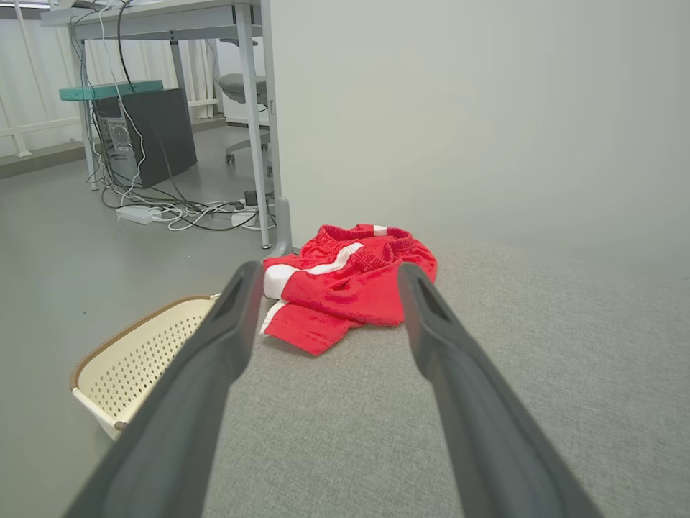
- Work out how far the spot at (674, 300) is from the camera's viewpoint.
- 38.1cm
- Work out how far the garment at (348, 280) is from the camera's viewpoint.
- 38.8cm
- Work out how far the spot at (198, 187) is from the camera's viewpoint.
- 189.2cm
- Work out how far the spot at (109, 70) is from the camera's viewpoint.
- 248.1cm
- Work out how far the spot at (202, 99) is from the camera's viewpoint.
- 361.9cm
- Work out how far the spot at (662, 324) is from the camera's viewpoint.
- 34.2cm
